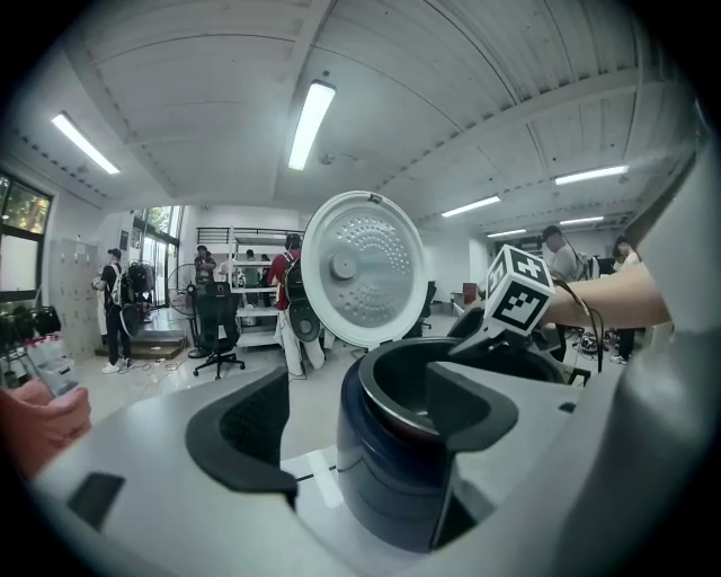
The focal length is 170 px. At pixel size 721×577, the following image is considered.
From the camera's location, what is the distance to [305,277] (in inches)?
8.30

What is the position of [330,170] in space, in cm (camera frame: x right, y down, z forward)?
(-44.4, -181.3, 237.3)

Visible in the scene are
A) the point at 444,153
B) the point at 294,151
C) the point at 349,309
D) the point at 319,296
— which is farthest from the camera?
the point at 444,153

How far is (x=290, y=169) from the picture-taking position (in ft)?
7.27

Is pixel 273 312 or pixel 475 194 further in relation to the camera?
pixel 475 194

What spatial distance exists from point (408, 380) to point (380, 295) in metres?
0.15

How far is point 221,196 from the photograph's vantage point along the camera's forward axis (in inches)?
93.64

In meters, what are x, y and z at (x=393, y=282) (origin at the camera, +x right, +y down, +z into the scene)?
(0.066, -0.006, 0.318)

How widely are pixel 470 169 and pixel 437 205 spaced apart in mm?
1466

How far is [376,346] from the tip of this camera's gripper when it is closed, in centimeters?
16.2

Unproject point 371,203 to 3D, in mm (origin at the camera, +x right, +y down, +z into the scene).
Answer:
(22, -145, 284)

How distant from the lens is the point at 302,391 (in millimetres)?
1539

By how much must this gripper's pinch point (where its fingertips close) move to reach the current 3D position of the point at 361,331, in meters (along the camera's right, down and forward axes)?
(-0.004, 0.021, 0.155)

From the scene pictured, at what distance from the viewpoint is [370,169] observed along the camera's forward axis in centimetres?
240.6

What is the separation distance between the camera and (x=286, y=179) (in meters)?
2.46

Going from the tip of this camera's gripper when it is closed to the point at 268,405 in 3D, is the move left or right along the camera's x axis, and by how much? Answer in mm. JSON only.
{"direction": "left", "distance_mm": 48}

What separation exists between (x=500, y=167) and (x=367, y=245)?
3342 mm

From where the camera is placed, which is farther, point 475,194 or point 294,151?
point 475,194

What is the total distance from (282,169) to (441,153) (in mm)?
2347

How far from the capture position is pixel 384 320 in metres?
0.30

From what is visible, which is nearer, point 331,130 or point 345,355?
point 331,130

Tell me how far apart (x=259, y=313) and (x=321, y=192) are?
249.7 cm

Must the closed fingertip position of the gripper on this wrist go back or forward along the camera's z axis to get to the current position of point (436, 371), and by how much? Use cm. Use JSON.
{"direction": "back", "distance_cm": 3.4}

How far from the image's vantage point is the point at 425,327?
3.70 metres

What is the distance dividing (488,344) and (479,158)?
118.81 inches

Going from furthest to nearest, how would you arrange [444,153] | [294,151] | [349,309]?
[444,153], [294,151], [349,309]

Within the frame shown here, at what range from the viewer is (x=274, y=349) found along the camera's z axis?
2.44m
